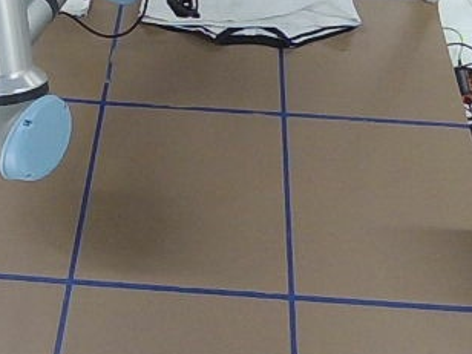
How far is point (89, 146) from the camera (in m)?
1.19
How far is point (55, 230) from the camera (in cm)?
107.9
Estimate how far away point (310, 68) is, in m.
1.32
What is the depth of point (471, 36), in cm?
151.2
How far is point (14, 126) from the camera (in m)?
0.71
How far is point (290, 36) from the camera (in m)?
1.36
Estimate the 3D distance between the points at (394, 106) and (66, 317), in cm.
81.8
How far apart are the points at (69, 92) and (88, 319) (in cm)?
50.5
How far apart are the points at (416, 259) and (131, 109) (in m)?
0.64
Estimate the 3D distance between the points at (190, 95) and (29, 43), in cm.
58.4
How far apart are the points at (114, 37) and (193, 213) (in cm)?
50.2
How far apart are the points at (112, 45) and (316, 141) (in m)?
0.53
